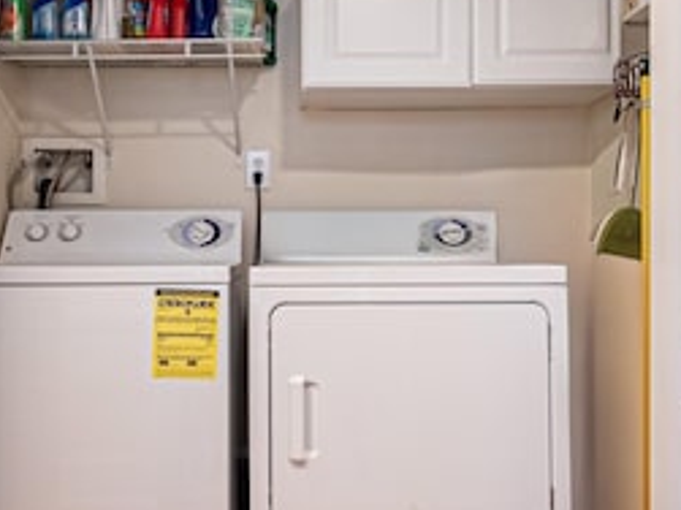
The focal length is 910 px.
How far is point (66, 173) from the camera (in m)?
2.283
